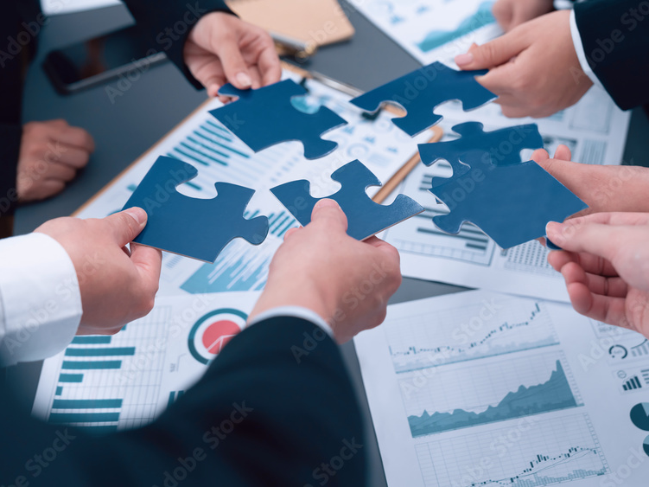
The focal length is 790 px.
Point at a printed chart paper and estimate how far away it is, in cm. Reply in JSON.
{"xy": [472, 244], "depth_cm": 64.9}
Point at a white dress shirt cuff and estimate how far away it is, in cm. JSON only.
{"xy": [29, 297], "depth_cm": 49.3}
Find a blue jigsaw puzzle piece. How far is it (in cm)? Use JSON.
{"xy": [349, 201], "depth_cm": 58.3}
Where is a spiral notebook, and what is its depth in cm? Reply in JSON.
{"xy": [297, 11], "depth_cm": 82.4}
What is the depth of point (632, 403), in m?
0.556
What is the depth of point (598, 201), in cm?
58.8
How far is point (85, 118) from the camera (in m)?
0.745
